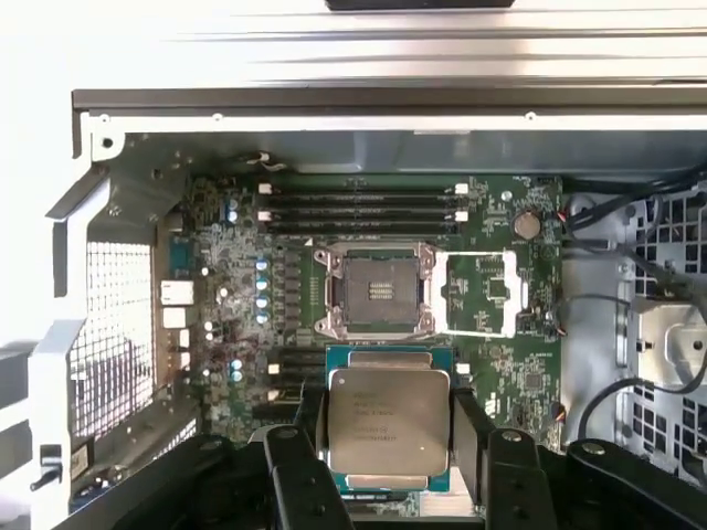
Query: Quick one: the cpu located at (389, 422) nearer the lens than the point at (688, 294)? True or false?
Result: true
Query: Say which is nearer to the lens: the point at (345, 339) or the point at (24, 43).
Result: The point at (24, 43), I think.
Query: Let me know whether the point at (613, 61) is farther from the camera than 9 centimetres. True or false?
Result: true
